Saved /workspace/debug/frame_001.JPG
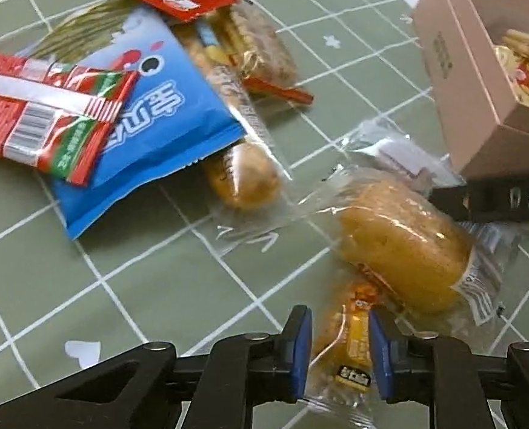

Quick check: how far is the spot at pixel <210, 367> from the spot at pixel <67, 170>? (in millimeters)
142 millimeters

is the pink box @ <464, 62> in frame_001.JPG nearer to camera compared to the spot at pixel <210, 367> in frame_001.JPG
no

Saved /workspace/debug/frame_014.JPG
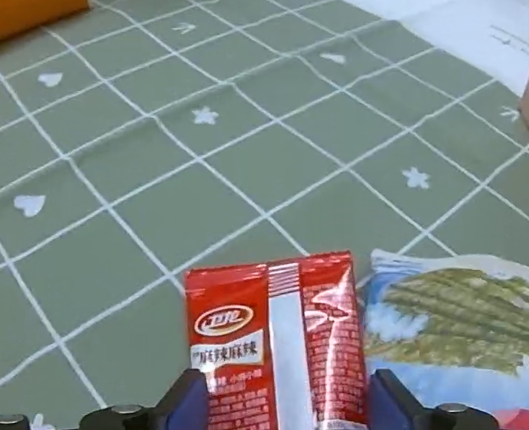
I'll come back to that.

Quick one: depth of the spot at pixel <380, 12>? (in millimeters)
388 millimeters

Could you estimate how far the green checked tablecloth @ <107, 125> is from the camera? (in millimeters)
276 millimeters

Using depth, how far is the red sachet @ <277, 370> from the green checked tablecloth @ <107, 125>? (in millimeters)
181 millimeters

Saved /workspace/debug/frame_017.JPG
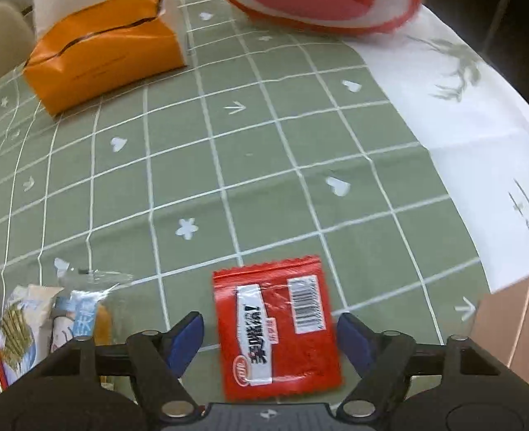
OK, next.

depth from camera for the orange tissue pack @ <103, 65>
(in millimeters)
233 millimeters

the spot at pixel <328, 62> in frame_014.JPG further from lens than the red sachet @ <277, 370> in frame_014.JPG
yes

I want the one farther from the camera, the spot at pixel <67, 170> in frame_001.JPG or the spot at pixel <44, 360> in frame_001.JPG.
the spot at pixel <67, 170> in frame_001.JPG

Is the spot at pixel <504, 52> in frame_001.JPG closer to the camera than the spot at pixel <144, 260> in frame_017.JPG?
no

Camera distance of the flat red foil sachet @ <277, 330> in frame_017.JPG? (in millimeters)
151 millimeters

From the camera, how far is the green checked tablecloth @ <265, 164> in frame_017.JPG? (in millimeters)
209 millimeters

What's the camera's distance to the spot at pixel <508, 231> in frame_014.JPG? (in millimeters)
236 millimeters

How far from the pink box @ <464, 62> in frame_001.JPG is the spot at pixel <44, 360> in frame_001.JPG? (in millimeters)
299 millimeters

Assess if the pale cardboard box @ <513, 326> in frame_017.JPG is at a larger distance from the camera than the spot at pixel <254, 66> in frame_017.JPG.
no

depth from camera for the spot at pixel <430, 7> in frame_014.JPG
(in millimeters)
398 millimeters

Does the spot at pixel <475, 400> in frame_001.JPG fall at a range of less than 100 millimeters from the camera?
yes

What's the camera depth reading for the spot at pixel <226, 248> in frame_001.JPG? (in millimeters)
213 millimeters

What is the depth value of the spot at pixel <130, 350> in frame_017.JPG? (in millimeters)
77 millimeters

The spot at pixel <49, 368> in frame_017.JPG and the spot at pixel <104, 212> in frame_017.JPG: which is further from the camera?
the spot at pixel <104, 212> in frame_017.JPG

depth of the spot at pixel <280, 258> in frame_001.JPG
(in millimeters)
216 millimeters

